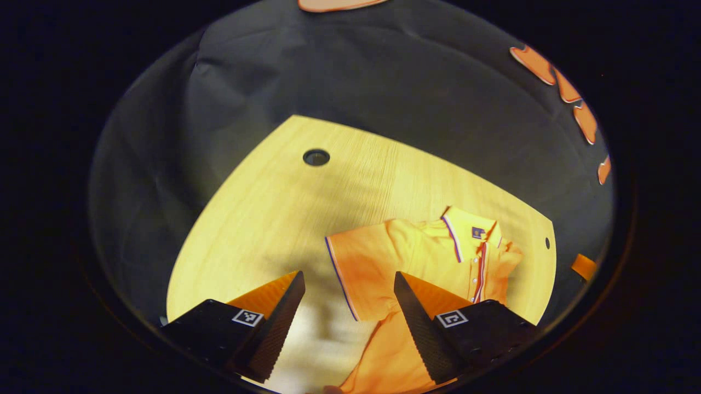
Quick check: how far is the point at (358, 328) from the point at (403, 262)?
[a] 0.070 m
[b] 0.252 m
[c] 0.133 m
[c]
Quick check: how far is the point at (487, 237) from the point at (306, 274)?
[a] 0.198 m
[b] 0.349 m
[b]
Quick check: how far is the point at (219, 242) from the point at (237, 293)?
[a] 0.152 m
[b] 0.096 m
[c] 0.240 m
[b]
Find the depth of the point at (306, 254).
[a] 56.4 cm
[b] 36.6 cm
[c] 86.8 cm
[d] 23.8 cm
[d]
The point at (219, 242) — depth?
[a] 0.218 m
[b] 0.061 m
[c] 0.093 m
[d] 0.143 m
[a]
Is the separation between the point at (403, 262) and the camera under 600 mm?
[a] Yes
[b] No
[a]
